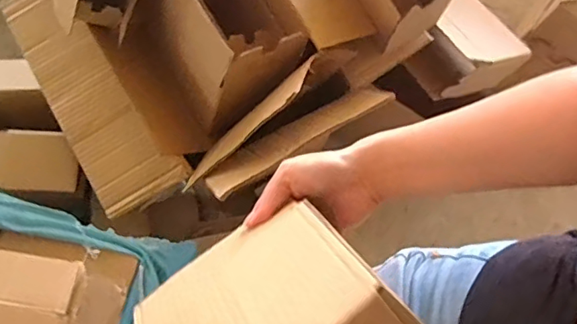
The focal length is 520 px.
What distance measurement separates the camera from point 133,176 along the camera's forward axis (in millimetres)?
722

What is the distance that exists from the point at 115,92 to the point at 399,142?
0.489 metres

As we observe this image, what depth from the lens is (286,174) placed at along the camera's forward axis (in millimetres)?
431

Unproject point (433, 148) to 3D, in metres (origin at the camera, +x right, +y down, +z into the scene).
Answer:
(0.110, -0.011, 0.404)

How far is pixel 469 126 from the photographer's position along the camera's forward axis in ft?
1.287

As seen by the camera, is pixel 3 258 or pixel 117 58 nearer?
pixel 3 258

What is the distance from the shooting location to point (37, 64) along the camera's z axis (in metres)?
0.785

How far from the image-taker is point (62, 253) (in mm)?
618

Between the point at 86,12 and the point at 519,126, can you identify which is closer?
the point at 519,126

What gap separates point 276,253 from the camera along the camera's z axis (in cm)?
39.5

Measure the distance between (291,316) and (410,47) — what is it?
561 millimetres

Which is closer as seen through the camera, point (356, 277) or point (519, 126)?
point (356, 277)

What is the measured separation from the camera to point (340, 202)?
435 mm

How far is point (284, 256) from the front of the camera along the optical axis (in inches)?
15.23

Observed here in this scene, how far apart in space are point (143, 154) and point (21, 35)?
288 millimetres

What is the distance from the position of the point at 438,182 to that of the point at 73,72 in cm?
59.4

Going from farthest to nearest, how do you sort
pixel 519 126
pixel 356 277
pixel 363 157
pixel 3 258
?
1. pixel 3 258
2. pixel 363 157
3. pixel 519 126
4. pixel 356 277

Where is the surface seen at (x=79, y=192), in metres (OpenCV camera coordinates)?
(-0.338, 0.048, 0.827)

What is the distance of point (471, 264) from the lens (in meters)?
0.460

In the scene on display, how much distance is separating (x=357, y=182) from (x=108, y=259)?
358 mm

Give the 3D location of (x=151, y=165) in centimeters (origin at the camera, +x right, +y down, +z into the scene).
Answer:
(-19.3, 0.4, 72.5)

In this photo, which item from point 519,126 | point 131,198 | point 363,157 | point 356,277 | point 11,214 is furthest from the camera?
point 131,198

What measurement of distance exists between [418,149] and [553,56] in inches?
28.60
